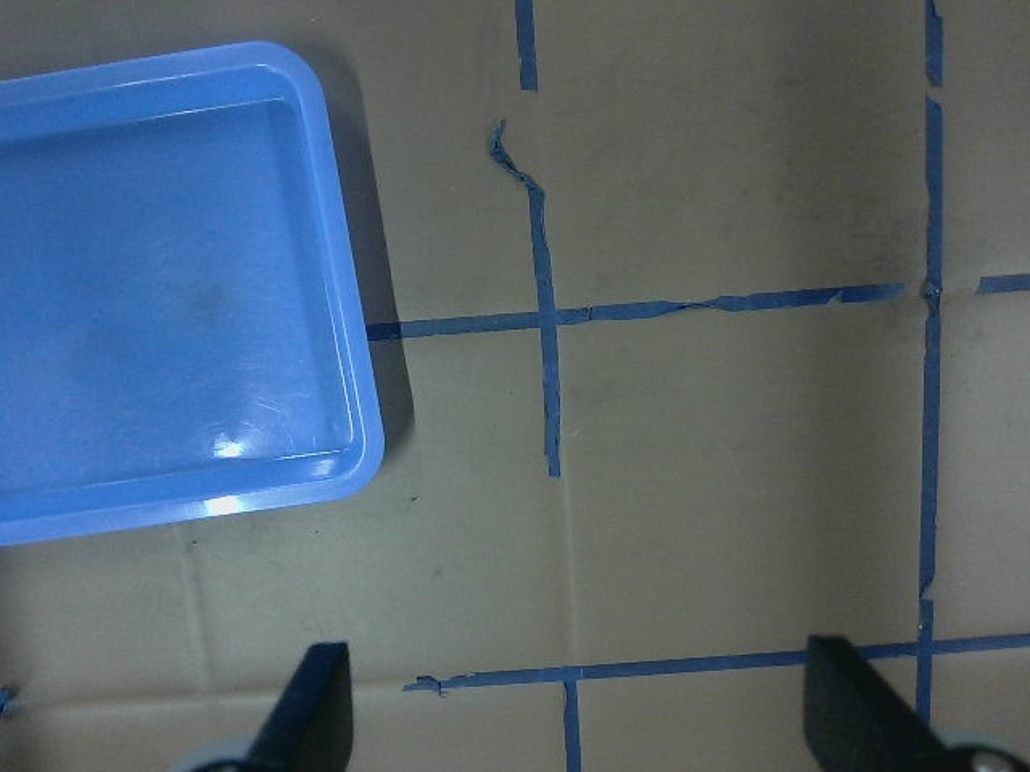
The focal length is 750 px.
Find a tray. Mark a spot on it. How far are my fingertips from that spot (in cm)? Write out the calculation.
Where the fingertips would meet: pixel (573, 655), depth ≈ 16.0 cm
Tray: pixel (163, 290), depth ≈ 46.3 cm
Forward = object depth − fingertip depth = 46.3 − 16.0 = 30.3 cm
Right of the fingertips ≈ -23.1 cm
Down from the fingertips ≈ -11.7 cm
Distance = √(forward² + right² + down²) = √(30.3² + (-23.1)² + (-11.7)²) = 39.9 cm
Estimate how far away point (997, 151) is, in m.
0.445
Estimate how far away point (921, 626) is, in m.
0.497
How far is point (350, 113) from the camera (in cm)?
44.4
